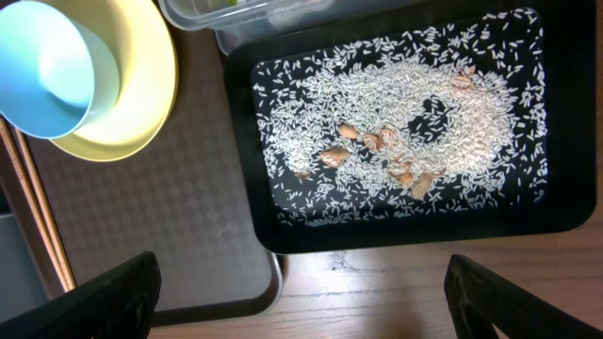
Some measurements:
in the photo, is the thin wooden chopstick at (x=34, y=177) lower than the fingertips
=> no
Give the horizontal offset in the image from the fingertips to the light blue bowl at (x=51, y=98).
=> 265 millimeters to the left
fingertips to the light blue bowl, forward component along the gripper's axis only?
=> 250 millimeters
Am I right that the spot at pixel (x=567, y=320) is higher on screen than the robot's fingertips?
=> no
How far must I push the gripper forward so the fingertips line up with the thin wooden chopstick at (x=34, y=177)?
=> 243 millimeters
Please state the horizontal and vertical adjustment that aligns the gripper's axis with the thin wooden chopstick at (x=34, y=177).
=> 311 millimeters to the left, then 86 millimeters down
